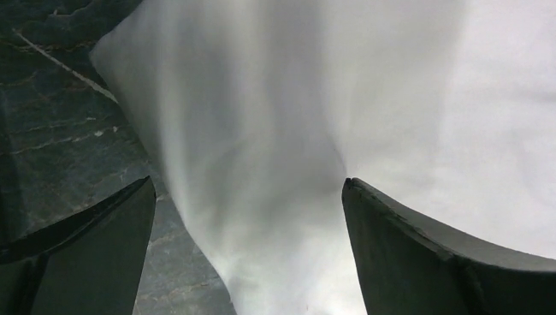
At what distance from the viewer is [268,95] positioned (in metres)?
0.155

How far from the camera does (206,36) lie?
0.145 m

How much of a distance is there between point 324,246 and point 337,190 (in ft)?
0.095

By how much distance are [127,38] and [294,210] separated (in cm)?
10.1

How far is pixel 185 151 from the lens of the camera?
15.6cm

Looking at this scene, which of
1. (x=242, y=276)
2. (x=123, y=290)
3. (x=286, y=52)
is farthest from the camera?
(x=242, y=276)

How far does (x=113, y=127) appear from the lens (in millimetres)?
159

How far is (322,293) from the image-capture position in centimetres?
19.2

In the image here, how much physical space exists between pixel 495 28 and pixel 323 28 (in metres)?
0.078

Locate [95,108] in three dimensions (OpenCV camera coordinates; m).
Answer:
(-0.079, -0.021, 0.153)

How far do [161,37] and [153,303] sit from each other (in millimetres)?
141

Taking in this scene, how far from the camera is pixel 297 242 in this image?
174mm

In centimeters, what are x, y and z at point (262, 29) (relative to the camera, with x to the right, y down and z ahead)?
(-0.7, -5.2, 14.9)

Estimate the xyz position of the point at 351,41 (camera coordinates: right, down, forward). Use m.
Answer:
(0.031, -0.049, 0.157)

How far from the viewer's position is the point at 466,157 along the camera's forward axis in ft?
0.610

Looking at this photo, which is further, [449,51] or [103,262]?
[449,51]

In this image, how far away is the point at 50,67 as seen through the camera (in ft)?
0.465

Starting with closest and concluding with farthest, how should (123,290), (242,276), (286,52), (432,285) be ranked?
1. (432,285)
2. (123,290)
3. (286,52)
4. (242,276)

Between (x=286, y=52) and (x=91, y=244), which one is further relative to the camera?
(x=286, y=52)

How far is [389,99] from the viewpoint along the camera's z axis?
0.552 ft

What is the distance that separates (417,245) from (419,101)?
0.102m

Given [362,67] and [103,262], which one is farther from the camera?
[362,67]

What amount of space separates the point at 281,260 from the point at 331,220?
30mm
